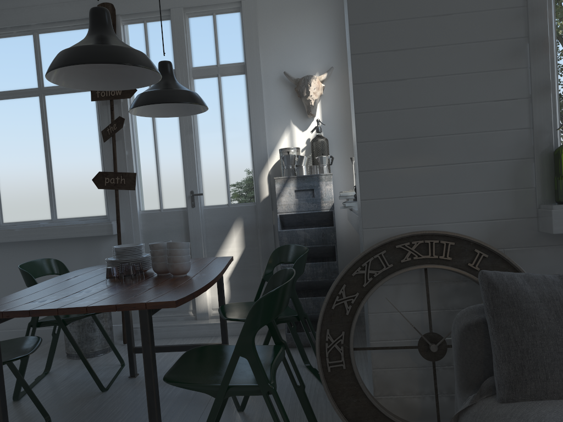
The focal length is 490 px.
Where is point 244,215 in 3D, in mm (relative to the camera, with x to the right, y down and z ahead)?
(-380, -48, 4997)

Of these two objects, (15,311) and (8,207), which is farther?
(8,207)

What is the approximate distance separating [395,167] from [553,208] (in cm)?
75

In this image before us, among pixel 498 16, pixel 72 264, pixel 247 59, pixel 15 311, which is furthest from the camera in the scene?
pixel 72 264

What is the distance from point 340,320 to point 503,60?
1.53 metres

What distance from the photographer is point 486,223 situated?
8.08 feet

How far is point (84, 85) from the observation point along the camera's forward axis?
312cm

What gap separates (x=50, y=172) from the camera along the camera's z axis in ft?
17.0

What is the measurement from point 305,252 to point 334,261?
85 centimetres

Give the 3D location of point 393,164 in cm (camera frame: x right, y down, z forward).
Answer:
(57, -28, 249)

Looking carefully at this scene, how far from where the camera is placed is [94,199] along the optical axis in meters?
5.15

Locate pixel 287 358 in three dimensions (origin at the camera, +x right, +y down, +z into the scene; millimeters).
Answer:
(53, 1158, 4068)

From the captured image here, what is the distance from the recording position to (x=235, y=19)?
4.91m

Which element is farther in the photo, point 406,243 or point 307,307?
point 307,307

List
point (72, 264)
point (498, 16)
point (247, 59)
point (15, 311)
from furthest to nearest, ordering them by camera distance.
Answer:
point (72, 264)
point (247, 59)
point (498, 16)
point (15, 311)

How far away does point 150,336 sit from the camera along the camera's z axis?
7.36 ft

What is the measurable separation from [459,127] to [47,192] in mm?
4372

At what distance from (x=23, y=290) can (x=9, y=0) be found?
369 centimetres

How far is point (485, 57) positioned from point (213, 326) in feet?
11.6

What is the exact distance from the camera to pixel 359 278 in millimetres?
2461

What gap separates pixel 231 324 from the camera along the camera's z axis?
191 inches

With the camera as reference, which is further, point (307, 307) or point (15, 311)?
point (307, 307)

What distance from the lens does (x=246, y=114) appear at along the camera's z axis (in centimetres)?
495
